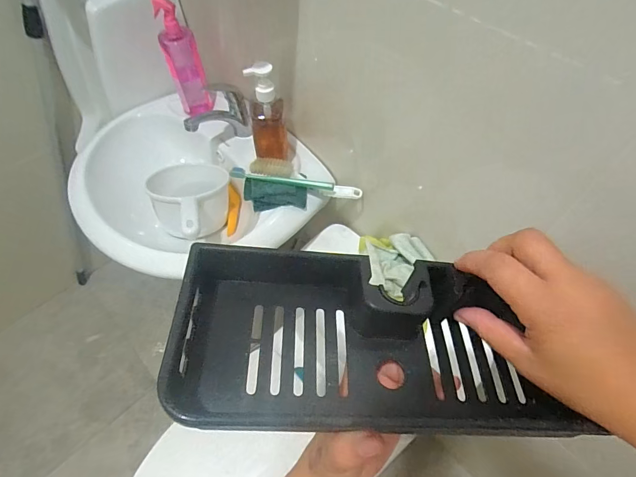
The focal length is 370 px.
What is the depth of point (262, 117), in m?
0.60
